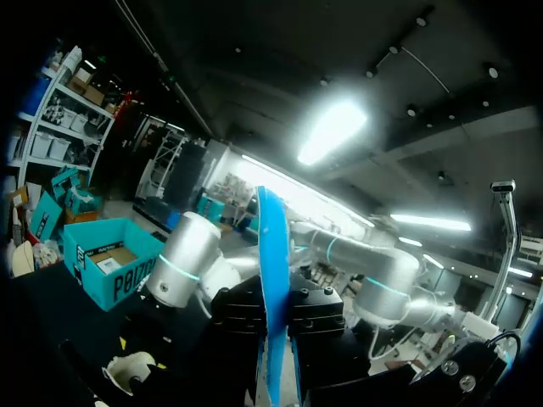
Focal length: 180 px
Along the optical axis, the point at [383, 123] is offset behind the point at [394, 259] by 1.74 metres.
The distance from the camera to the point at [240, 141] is 5.09 metres.
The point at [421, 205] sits 3.35 metres from the camera.
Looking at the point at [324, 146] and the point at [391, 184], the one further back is the point at [391, 184].
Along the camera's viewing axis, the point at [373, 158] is 2.77 metres out.
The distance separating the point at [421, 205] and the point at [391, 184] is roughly 1.04 metres.
